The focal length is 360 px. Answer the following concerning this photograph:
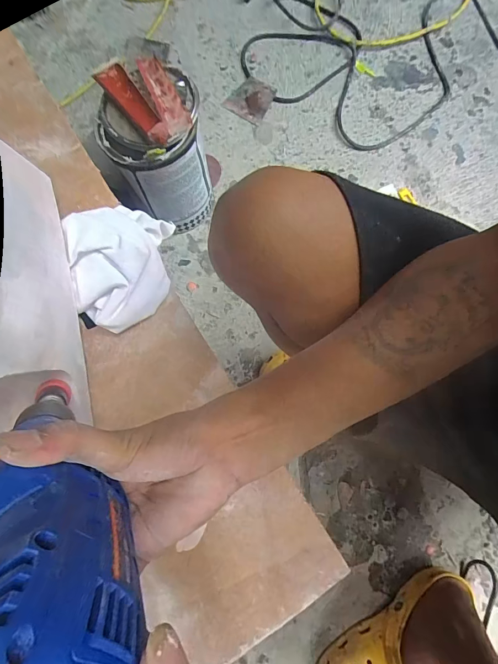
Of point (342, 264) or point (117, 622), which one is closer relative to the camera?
point (117, 622)

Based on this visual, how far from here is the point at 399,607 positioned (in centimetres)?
53.7

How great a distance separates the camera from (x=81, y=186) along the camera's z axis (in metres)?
0.444

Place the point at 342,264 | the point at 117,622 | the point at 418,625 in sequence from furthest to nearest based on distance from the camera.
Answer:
the point at 418,625 → the point at 342,264 → the point at 117,622

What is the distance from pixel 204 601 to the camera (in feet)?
1.130

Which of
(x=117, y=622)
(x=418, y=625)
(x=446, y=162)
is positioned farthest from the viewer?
(x=446, y=162)

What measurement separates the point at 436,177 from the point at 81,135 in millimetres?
765

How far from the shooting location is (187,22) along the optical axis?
823 millimetres

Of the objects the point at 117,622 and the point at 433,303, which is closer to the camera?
the point at 117,622

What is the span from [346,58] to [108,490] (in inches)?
38.00

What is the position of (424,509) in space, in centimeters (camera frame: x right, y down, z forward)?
(29.6, 30.0, 60.2)

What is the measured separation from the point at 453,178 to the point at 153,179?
0.604 m

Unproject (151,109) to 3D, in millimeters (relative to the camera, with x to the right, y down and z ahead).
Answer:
(-147, -334, 536)

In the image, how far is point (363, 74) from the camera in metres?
0.798

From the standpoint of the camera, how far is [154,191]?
1.942 feet

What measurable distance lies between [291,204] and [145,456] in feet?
0.628

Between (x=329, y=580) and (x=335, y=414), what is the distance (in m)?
0.213

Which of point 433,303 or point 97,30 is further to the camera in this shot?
point 97,30

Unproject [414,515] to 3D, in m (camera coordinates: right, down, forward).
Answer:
(0.280, 0.309, 0.601)

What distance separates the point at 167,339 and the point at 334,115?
2.204 feet

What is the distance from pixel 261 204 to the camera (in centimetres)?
25.4

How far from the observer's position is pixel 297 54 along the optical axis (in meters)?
0.801

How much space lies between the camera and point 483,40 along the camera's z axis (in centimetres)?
82.1
